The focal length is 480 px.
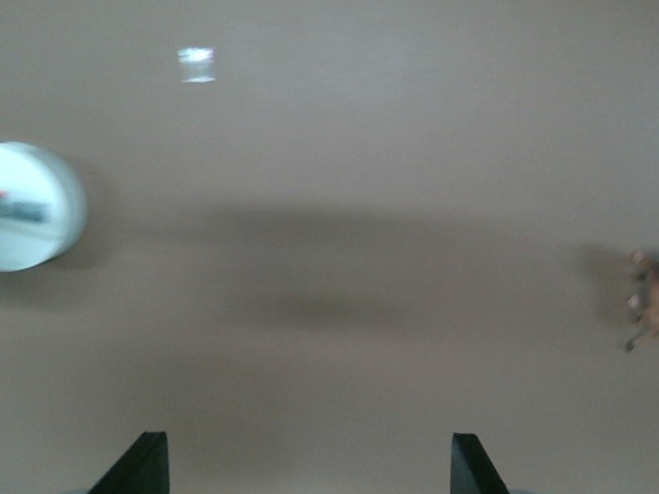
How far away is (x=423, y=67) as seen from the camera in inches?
17.76

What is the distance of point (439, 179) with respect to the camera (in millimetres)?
476

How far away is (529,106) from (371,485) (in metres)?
0.46

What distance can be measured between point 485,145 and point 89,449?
0.55m

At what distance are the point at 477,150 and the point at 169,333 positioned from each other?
369mm

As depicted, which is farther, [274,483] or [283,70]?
[274,483]

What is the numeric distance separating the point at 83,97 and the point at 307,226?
24.1 cm

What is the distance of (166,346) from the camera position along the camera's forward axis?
518 mm

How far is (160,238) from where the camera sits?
0.49 metres

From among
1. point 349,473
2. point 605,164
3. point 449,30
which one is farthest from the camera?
point 349,473

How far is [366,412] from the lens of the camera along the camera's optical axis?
538mm

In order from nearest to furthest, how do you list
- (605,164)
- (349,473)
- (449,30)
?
1. (449,30)
2. (605,164)
3. (349,473)

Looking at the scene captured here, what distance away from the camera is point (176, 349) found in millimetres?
519

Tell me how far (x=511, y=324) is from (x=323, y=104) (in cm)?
30.4

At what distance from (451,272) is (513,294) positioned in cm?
7.3

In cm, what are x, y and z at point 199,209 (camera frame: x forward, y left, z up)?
(48.3, 12.9, 3.7)

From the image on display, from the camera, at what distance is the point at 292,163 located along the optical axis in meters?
0.47

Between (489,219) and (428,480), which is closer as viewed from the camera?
(489,219)

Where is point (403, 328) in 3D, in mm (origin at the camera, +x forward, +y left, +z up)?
(514, -80, -88)

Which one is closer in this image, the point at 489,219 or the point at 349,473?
the point at 489,219

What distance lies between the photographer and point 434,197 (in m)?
0.48

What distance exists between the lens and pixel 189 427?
0.54m

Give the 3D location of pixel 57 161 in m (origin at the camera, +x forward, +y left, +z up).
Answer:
(0.467, 0.260, 0.081)
